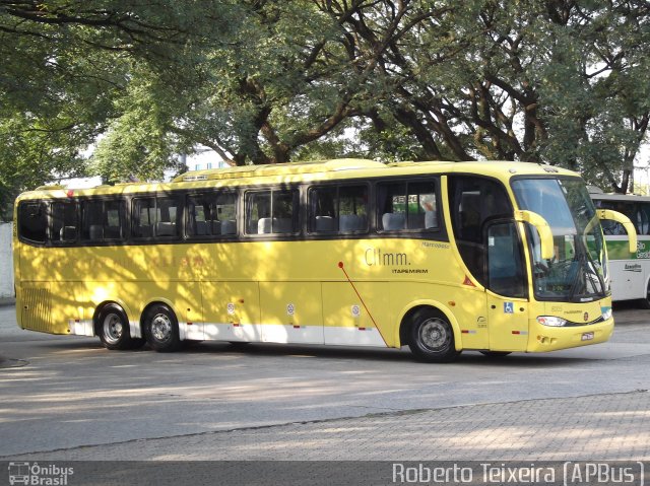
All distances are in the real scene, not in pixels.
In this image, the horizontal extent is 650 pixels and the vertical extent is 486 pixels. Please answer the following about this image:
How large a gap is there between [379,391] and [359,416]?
91.4 inches

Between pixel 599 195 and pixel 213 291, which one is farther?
pixel 599 195

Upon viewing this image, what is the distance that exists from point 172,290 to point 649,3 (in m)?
17.0

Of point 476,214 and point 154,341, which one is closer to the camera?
point 476,214

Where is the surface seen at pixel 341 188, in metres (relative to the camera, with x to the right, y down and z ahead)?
(0.30, -0.97, 18.73)

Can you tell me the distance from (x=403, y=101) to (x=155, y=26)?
48.3 ft

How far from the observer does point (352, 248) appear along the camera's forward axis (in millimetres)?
18453

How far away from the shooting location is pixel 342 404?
1233cm

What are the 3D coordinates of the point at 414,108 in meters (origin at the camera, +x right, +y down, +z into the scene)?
(2.79, -4.20, 32.97)

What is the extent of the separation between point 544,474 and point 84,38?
15187 millimetres

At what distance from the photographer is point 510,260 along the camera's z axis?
54.7 feet

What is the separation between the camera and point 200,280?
20484 mm

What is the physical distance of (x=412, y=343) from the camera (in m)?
17.8

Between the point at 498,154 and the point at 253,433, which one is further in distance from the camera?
the point at 498,154

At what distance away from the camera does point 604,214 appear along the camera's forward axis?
1873 centimetres

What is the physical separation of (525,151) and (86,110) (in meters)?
14.3

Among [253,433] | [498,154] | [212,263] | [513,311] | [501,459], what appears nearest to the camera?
[501,459]

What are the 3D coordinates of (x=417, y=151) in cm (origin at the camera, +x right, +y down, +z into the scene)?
(314, -309, 3584)

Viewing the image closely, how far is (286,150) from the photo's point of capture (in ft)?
104

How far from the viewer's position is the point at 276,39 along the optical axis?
26.7m

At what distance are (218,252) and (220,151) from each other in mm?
10112

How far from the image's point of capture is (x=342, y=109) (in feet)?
99.0

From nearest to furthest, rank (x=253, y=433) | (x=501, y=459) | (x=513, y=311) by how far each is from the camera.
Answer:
(x=501, y=459)
(x=253, y=433)
(x=513, y=311)
